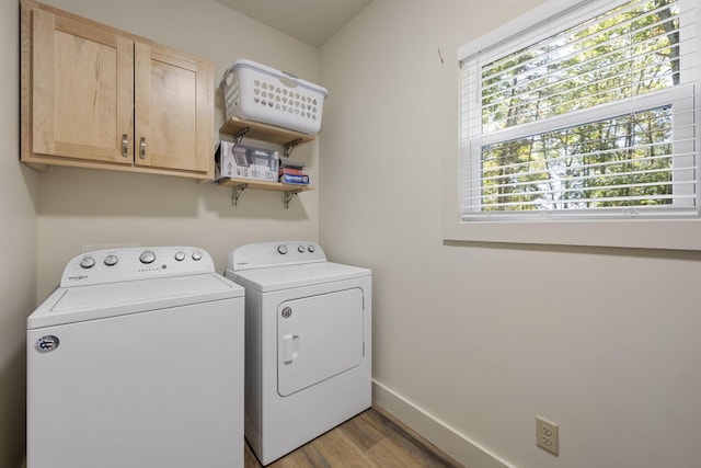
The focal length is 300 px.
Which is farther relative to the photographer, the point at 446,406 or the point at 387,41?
the point at 387,41

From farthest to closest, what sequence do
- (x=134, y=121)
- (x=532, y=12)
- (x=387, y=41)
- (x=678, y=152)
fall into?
(x=387, y=41), (x=134, y=121), (x=532, y=12), (x=678, y=152)

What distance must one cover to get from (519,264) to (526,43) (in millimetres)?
932

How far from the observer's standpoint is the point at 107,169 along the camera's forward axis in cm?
139

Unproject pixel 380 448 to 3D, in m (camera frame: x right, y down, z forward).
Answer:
(0.15, 1.08, 1.50)

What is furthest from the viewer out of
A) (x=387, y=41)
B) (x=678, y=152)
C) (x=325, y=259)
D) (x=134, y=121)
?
(x=325, y=259)

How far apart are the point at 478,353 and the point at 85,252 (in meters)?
2.00

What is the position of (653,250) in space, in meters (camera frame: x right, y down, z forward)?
(0.95, 0.05, 0.93)

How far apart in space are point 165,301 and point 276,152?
1.15 metres

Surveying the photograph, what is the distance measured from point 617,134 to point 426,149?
30.1 inches

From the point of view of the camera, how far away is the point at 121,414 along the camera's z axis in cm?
103

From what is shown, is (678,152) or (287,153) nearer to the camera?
(678,152)

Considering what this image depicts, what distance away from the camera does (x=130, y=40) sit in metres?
1.42

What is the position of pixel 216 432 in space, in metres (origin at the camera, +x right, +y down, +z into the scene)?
(-0.55, 0.81, 1.22)

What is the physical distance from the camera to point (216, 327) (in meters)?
1.21

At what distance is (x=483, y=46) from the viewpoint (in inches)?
53.2

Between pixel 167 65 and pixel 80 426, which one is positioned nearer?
pixel 80 426

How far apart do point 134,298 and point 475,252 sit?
4.66 feet

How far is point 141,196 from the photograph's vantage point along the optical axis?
170cm

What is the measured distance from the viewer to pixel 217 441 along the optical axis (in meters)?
1.22

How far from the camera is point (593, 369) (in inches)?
41.4

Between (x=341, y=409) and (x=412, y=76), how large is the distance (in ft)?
6.23

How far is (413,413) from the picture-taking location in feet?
5.40
